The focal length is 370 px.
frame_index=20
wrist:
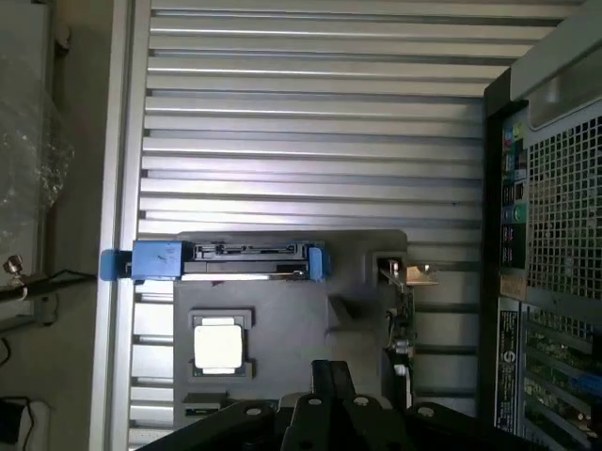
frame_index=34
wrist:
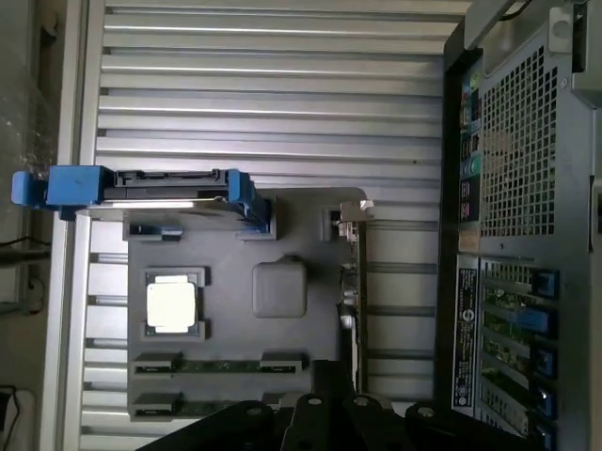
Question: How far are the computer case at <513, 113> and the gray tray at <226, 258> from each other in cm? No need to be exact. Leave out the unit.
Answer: 25

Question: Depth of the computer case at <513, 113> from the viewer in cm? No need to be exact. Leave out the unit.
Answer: 25

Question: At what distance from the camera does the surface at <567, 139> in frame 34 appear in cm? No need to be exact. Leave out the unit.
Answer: 19

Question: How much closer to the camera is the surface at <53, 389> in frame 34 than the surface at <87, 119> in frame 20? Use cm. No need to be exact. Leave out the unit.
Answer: 92

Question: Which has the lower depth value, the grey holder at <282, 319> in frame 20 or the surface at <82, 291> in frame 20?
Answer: grey holder at <282, 319> in frame 20

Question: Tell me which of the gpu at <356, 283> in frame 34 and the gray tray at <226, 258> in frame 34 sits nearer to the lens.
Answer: gpu

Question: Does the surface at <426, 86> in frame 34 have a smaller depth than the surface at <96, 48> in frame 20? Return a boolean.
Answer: true

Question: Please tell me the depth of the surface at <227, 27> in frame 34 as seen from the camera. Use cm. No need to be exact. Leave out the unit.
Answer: 36

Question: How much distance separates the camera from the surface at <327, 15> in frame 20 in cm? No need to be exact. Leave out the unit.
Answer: 36

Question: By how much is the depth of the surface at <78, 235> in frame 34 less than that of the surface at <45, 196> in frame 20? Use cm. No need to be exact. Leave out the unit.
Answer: 77

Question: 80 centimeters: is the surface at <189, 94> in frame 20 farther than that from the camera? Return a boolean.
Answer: false

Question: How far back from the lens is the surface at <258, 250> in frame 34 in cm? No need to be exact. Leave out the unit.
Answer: 34

